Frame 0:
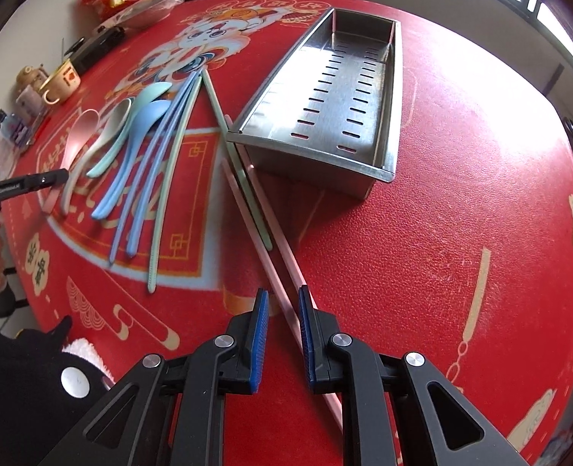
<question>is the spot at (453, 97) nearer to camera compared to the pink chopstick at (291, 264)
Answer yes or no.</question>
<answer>No</answer>
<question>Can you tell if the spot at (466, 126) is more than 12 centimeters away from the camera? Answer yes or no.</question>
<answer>Yes</answer>
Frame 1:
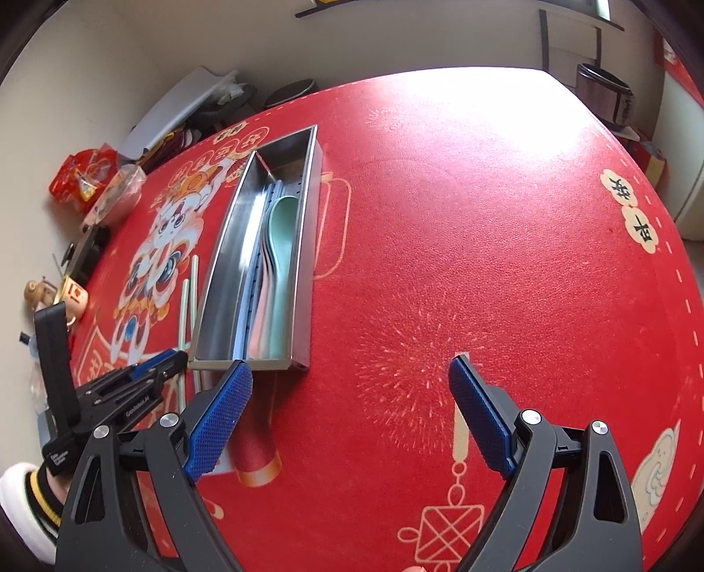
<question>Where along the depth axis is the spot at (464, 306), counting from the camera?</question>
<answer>17.7 centimeters</answer>
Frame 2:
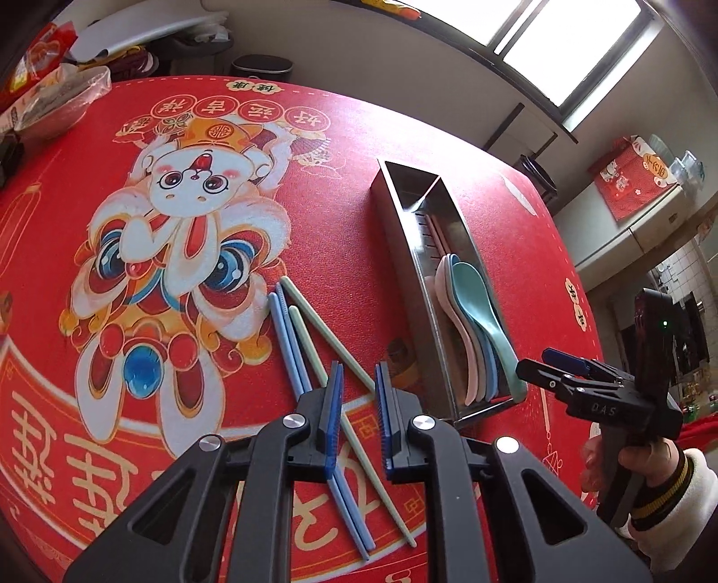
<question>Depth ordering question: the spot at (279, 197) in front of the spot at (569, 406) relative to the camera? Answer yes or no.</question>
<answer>No</answer>
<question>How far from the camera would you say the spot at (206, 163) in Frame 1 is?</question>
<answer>45.7 centimeters</answer>
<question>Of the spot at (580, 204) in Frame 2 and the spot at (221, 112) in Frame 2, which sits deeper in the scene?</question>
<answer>The spot at (580, 204) in Frame 2</answer>
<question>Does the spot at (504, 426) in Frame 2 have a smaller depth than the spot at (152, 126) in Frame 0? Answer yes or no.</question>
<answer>No</answer>
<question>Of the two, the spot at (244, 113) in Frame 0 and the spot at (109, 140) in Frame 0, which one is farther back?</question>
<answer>The spot at (109, 140) in Frame 0</answer>
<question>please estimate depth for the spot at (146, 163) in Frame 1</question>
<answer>70.7 centimeters</answer>
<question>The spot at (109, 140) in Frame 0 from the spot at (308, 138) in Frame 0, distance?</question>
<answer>21.2 centimeters</answer>
